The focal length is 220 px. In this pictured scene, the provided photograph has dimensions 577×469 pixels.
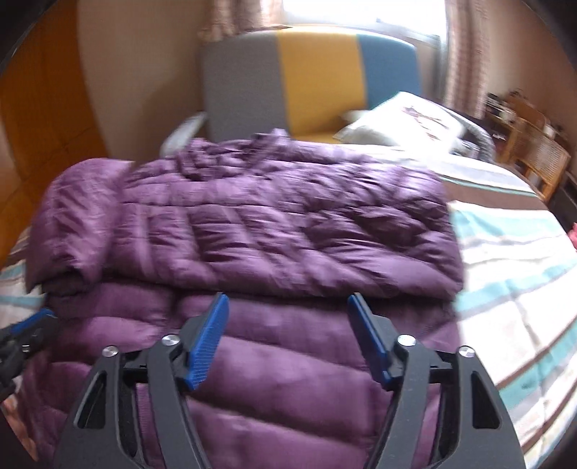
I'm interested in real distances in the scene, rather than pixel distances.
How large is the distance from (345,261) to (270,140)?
0.716 feet

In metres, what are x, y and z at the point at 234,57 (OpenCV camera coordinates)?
(-0.234, -0.807, 0.697)

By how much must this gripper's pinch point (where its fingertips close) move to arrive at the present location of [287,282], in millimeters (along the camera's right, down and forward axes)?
(-2, -10, 22)

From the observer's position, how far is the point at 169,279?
0.506 ft

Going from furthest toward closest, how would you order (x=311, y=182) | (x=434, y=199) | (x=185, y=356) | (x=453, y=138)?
(x=453, y=138) → (x=311, y=182) → (x=434, y=199) → (x=185, y=356)

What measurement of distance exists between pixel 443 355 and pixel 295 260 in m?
0.119

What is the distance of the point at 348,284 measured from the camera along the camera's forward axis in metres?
0.141

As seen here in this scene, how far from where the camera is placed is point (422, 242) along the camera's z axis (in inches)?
6.03

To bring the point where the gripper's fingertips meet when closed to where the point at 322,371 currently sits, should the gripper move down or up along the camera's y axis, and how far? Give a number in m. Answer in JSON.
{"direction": "down", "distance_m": 0.035}

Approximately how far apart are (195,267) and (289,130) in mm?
909

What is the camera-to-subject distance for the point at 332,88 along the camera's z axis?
2.621ft

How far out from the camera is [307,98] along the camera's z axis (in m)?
0.823

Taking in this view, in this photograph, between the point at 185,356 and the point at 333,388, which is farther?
the point at 333,388

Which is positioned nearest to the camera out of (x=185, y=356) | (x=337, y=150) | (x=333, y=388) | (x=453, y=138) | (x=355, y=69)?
(x=185, y=356)

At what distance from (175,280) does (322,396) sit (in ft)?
0.429

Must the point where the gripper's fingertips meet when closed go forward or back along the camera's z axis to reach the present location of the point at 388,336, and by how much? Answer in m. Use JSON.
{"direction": "back", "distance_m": 0.049}

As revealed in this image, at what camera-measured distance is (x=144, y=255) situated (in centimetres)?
16.0

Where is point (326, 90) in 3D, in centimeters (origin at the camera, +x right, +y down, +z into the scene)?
(16.7, -67.1, 80.4)

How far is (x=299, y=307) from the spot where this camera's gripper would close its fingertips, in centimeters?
1.4

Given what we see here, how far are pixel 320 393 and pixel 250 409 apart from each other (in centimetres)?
3.9

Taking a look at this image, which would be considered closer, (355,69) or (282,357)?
(282,357)

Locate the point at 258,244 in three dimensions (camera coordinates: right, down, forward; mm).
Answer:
(-24, 1, 175)

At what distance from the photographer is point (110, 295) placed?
0.469 feet

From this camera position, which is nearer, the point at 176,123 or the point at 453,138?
the point at 453,138

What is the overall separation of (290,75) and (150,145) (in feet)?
3.369

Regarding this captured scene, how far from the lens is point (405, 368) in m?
0.061

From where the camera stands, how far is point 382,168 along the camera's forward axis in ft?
0.710
